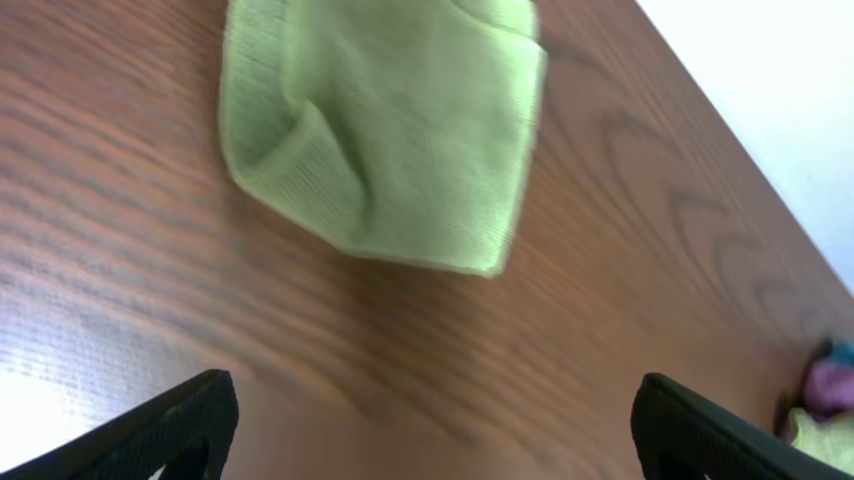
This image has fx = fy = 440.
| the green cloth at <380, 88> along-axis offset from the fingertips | 15.8 cm |
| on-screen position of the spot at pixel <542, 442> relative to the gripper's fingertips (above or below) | below |
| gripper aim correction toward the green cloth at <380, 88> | 2.4 cm left and 4.5 cm up |
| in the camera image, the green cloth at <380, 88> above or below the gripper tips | above |
